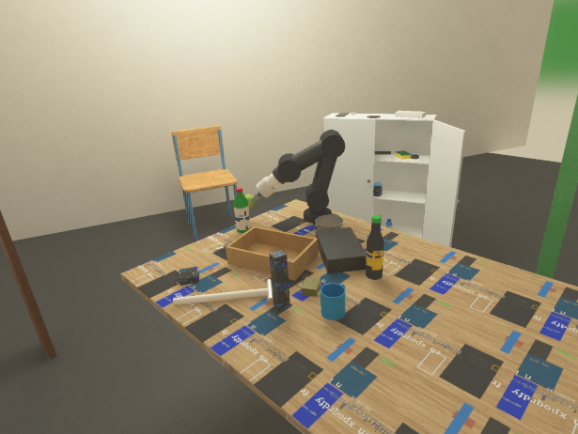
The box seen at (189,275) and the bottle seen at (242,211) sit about 0.4 metres from each other.
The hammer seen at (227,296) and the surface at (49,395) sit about 1.2 metres from each other.
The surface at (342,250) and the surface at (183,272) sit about 0.6 metres from each other.
